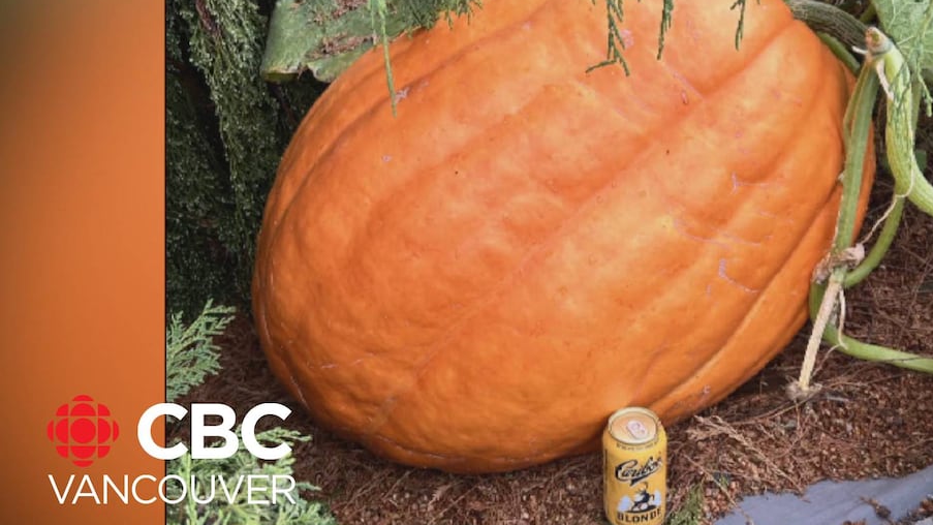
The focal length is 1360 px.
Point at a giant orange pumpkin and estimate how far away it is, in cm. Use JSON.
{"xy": [551, 219], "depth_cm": 130.9}
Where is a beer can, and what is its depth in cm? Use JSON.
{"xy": [635, 470], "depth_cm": 132.2}
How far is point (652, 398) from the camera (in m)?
1.387
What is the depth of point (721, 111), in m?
1.344
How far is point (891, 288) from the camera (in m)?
1.620
